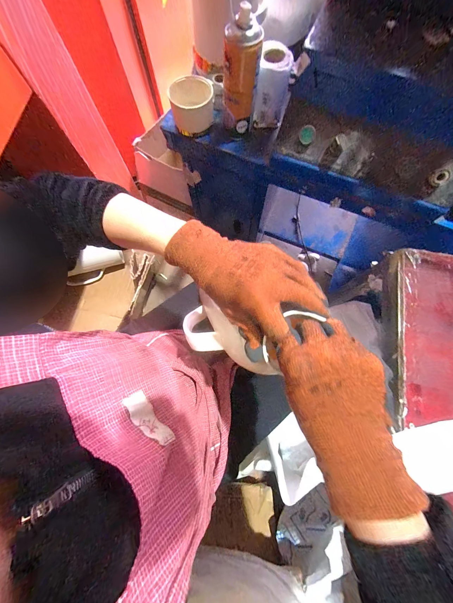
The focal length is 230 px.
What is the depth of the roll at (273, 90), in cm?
49.2
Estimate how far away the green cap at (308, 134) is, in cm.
43.0
